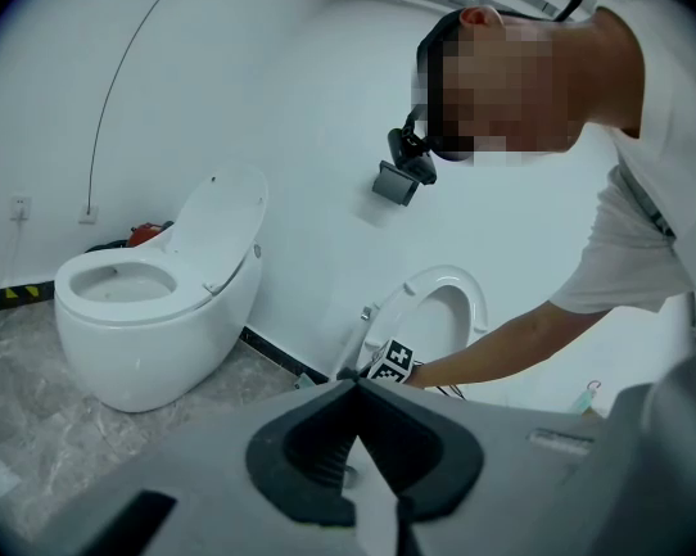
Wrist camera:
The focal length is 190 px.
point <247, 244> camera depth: 55.9 cm
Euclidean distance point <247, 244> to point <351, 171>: 58.8 cm
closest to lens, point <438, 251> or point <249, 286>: point <249, 286>
